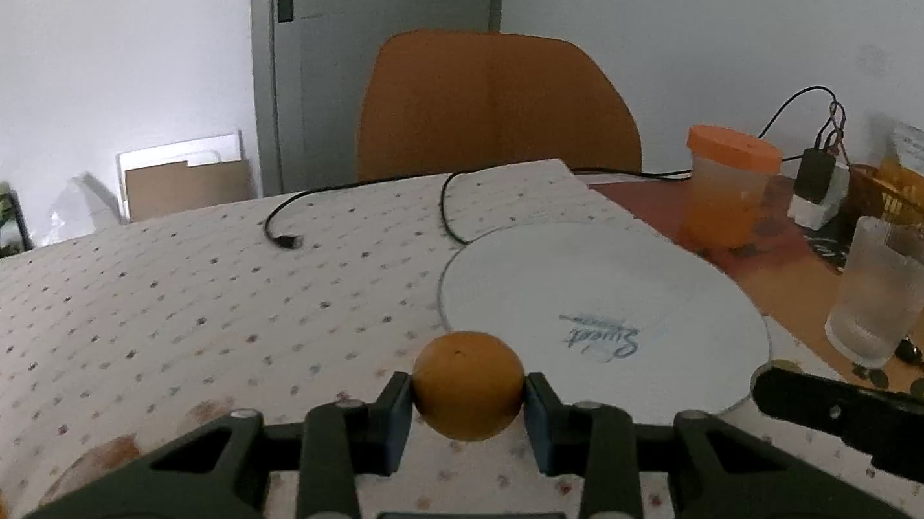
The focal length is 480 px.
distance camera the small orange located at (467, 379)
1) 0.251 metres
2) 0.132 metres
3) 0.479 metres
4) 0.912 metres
2
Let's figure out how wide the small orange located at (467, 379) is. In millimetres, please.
32 millimetres
